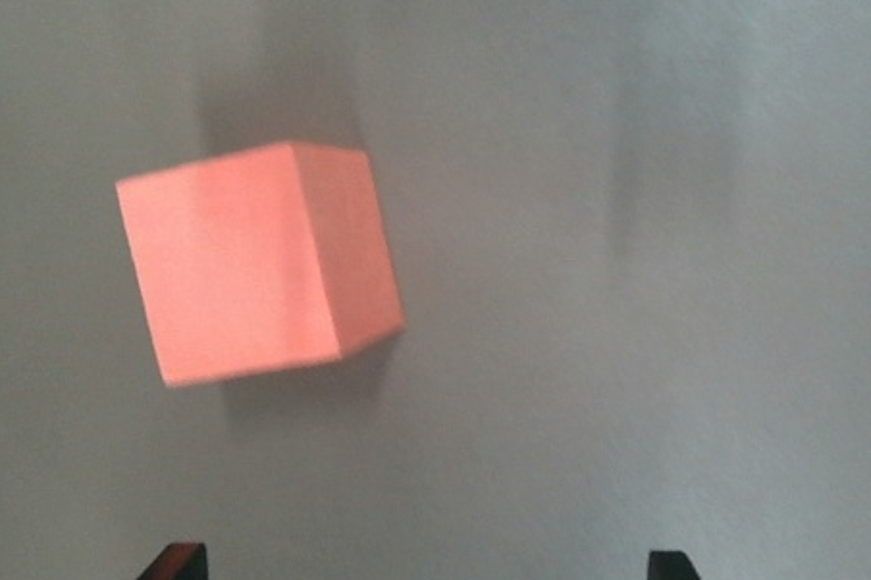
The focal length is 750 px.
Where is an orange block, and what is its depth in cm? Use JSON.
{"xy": [259, 245], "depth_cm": 21.4}
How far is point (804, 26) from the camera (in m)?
0.23
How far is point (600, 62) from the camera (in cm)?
24.4
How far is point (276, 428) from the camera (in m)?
0.29
